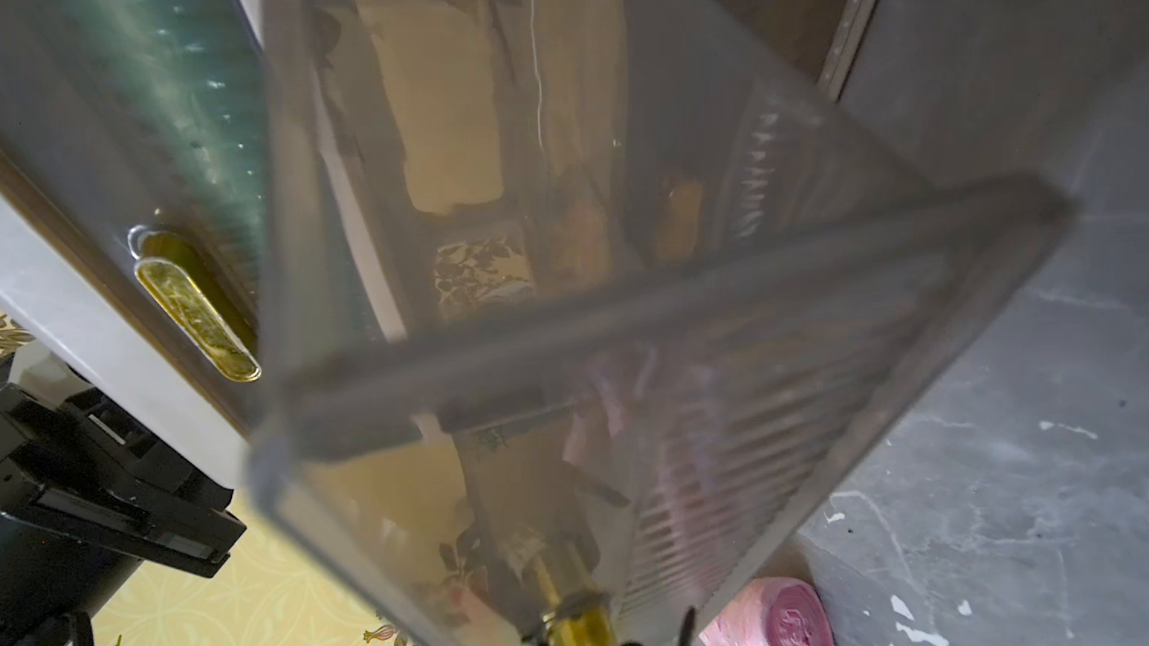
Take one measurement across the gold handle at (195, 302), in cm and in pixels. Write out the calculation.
True size ≈ 1.8 cm
Edges: (173, 320), (218, 285)
Apparent size = √((218 − 173)² + (320 − 285)²) = 57 px
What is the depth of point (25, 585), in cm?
19.1
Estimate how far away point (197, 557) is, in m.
0.240
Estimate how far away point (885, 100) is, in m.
0.149
